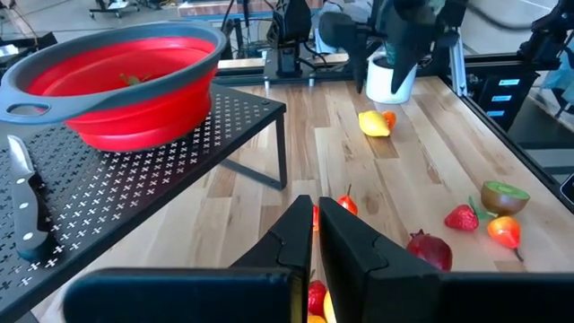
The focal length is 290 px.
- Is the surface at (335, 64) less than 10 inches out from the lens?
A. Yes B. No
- B
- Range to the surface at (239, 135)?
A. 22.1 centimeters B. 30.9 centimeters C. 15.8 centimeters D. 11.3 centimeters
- B
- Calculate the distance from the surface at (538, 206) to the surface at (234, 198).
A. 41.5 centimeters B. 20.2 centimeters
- A
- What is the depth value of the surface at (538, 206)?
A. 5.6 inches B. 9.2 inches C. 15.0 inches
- C
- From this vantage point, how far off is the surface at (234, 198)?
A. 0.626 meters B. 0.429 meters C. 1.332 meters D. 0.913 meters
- B
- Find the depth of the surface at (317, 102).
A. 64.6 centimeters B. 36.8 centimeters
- A
